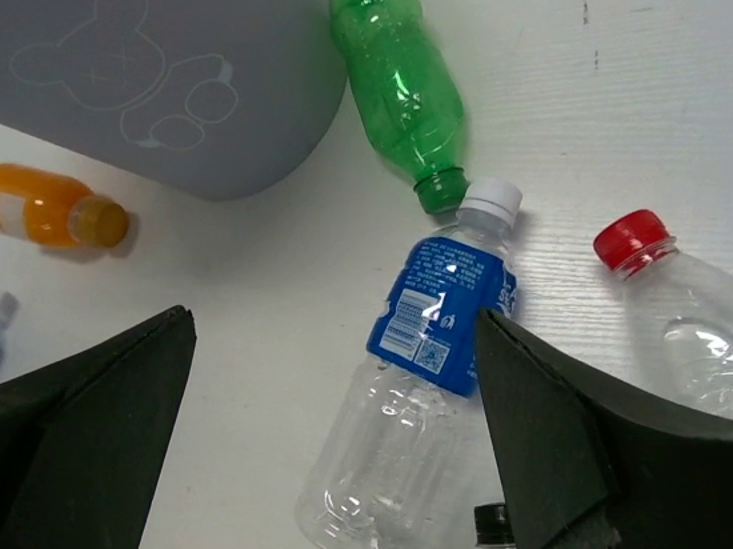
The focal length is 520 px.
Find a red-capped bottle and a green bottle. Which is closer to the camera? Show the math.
Red-capped bottle: pixel (688, 321), depth ≈ 26.1 cm
Green bottle: pixel (401, 88), depth ≈ 31.9 cm
Compare the depths: 26.1 < 31.9
Closer to the camera: red-capped bottle
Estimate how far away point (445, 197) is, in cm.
31.2
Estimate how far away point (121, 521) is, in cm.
10.6
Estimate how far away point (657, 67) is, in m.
0.297
